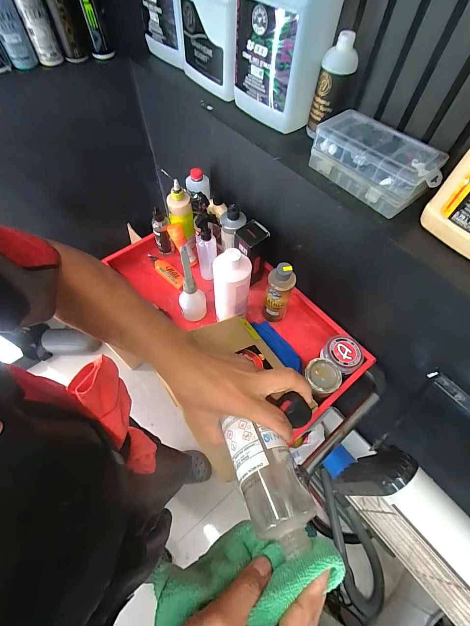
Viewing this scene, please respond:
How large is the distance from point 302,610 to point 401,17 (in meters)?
0.70

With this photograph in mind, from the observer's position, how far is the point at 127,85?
28.82 inches

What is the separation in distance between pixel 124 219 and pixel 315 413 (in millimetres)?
968

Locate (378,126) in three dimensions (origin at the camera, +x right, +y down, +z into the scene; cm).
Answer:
(24.1, -31.4, 49.0)

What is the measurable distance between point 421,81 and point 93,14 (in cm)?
73.5

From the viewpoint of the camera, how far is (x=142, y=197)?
1.07m

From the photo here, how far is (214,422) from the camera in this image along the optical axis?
1.065ft

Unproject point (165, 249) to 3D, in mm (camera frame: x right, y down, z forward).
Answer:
(-200, -181, 837)

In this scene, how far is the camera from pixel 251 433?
303mm

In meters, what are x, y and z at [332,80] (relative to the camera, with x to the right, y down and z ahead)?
(0.162, -0.388, 0.488)

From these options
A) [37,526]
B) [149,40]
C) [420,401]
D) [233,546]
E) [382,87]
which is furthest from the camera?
[149,40]

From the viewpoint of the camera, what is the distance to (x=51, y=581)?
9.71 inches

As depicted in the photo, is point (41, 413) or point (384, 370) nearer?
point (41, 413)

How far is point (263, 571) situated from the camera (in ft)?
0.84

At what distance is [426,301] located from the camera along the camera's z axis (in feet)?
1.69

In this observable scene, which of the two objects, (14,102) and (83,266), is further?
(14,102)

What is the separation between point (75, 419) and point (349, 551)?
1133 millimetres

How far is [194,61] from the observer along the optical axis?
0.64 m

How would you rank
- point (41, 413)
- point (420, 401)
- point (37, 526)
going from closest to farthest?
point (37, 526), point (41, 413), point (420, 401)

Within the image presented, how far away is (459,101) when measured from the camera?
0.43 meters

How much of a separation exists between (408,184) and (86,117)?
847 mm

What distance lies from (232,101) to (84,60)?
36.0cm

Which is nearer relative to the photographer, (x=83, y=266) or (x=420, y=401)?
(x=83, y=266)
